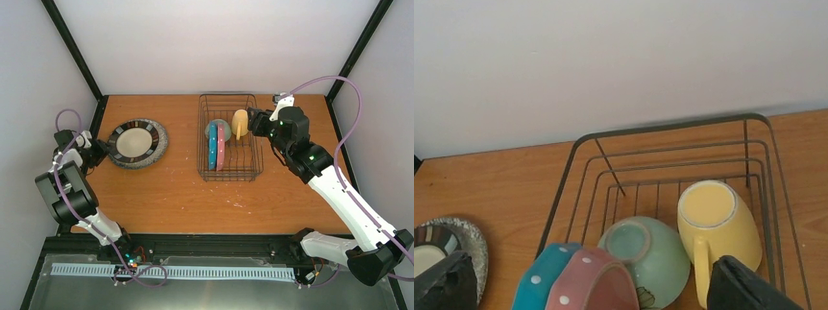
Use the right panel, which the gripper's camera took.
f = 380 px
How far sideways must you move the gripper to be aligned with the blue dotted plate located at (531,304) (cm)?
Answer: 4.6 centimeters to the left
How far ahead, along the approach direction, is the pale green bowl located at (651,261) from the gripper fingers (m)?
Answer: 0.231 meters
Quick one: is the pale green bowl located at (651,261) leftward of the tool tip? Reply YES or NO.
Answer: NO
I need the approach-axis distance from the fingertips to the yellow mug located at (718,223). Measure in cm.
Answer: 20.5 centimeters
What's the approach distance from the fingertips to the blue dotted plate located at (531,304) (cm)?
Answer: 12.4 centimeters
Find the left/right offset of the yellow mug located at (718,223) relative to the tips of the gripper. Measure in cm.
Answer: 11.7 centimeters to the right
